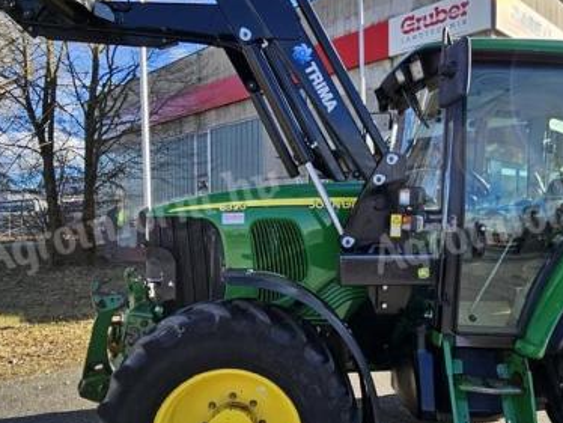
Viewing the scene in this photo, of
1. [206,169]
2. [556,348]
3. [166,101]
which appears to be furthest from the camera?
[206,169]

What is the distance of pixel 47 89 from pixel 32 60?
2735 mm

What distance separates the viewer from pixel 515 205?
305 cm

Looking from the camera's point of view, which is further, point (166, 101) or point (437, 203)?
point (166, 101)

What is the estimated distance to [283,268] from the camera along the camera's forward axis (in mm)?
3166

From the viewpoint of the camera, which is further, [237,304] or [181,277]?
[181,277]

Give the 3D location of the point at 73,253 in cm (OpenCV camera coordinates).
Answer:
(-561, 116, 1615)

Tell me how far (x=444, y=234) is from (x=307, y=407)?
1112 millimetres

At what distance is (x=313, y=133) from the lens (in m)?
3.24

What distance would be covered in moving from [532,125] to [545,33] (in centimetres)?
1176

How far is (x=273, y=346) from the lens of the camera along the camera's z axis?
2.60m

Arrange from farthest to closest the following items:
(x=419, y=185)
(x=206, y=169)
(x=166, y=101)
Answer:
(x=206, y=169) → (x=166, y=101) → (x=419, y=185)

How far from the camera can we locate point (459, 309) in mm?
3011

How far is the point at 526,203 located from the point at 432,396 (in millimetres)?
1161

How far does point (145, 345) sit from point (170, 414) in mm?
368

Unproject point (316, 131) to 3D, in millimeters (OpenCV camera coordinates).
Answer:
(210, -448, 3236)

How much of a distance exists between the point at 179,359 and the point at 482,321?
1.60m

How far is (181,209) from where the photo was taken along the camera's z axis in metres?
3.47

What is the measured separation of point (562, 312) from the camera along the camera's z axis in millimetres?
2666

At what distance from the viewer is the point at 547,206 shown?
10.1 feet

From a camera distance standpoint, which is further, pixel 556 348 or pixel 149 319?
pixel 149 319

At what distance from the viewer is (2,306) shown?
10.1 meters

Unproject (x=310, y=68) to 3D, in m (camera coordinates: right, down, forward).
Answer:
(0.17, -0.79, 3.21)
